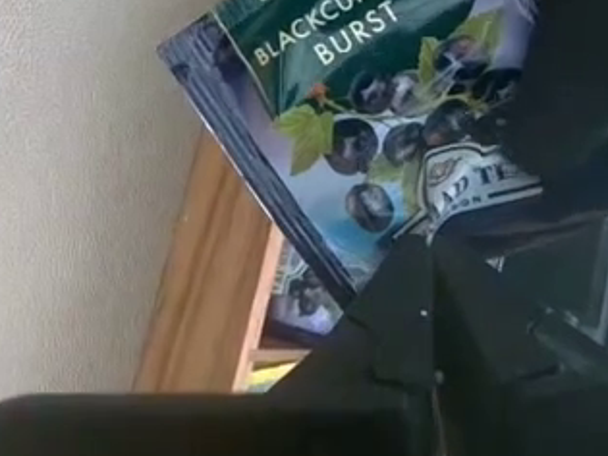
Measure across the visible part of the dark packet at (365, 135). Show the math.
Actual size: about 5.8 cm
Edges: (263, 204), (533, 24)
Size in pixels = sqrt((533 - 263)^2 + (204 - 24)^2) = 324 px
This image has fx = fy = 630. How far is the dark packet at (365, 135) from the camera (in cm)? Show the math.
Depth = focal length * actual size / size in pixels = 630 * 5.8 / 324 = 11.3 cm
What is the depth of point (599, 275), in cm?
225.9
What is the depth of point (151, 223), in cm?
24.1
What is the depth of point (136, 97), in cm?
23.0
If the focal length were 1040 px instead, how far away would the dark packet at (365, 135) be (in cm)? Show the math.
Depth = focal length * actual size / size in pixels = 1040 * 5.8 / 324 = 18.6 cm
